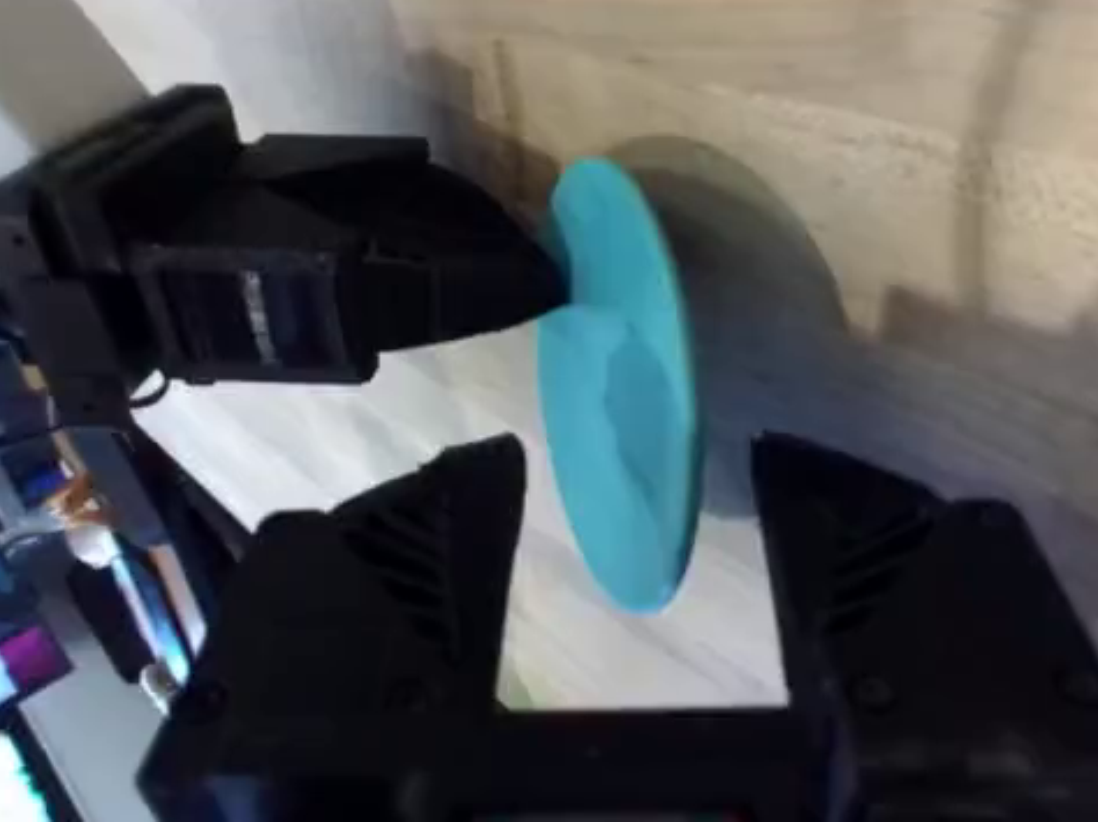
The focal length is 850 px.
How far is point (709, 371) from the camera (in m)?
0.23
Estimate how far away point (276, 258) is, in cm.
19.8
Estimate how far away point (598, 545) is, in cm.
23.7
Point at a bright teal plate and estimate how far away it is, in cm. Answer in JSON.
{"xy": [617, 390], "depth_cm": 21.5}
